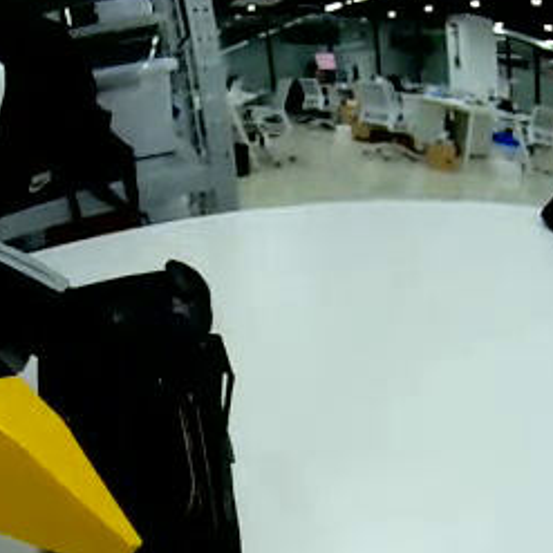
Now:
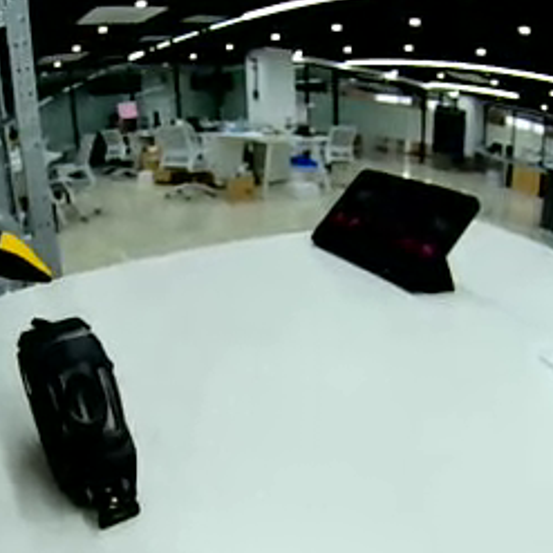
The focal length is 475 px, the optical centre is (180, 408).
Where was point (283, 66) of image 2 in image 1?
[484, 35]
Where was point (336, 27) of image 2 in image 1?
[536, 2]
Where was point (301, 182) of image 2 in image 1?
[502, 160]
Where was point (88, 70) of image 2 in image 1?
[284, 17]
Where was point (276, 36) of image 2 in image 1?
[475, 3]
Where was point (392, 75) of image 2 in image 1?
out of view
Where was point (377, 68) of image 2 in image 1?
out of view
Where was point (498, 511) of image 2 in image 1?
out of view
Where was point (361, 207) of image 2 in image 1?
out of view
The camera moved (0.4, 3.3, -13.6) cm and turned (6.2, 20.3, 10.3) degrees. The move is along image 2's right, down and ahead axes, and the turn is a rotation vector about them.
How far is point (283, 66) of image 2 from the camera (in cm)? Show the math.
In image 1: (484, 35)
Lens distortion: too large to triangulate
Depth ≈ 451.6 cm
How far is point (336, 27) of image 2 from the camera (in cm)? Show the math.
In image 1: (536, 2)
Lens distortion: too large to triangulate
Depth ≈ 426.5 cm
